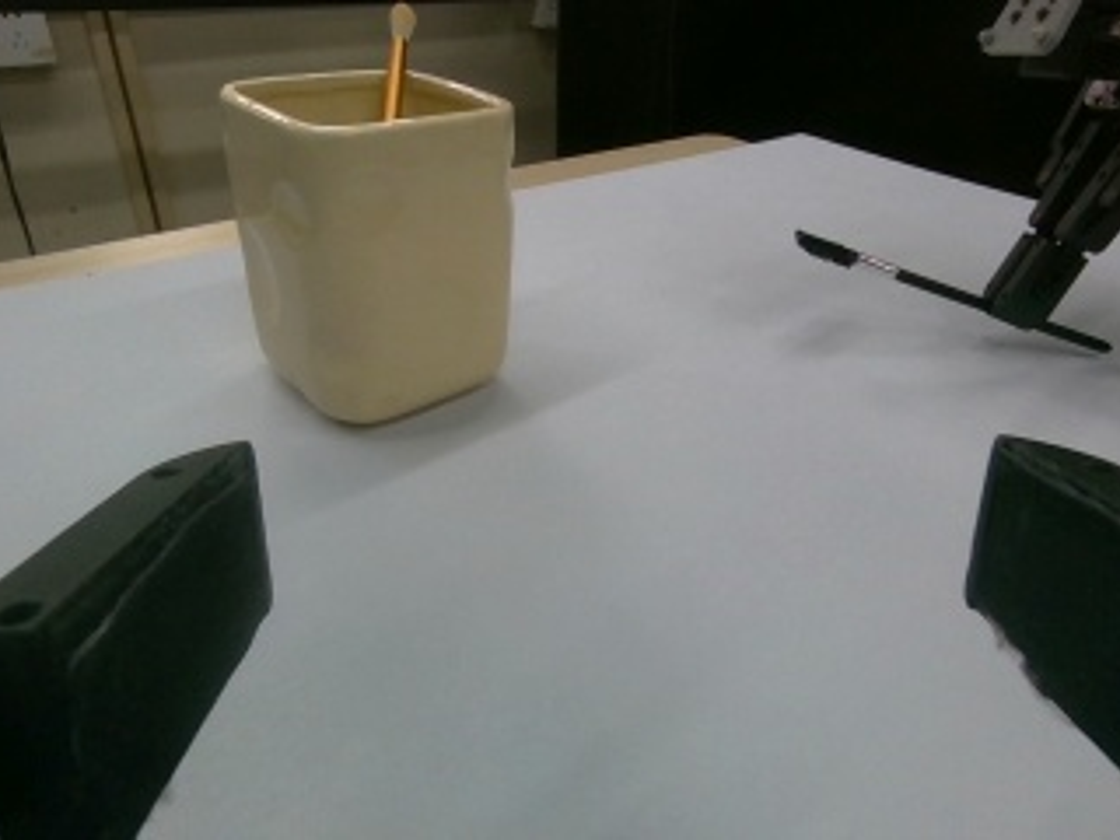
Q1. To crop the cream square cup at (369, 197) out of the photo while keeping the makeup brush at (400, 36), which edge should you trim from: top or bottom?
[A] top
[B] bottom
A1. [B] bottom

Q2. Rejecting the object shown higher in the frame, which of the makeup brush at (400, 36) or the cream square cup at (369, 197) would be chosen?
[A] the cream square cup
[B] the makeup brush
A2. [A] the cream square cup

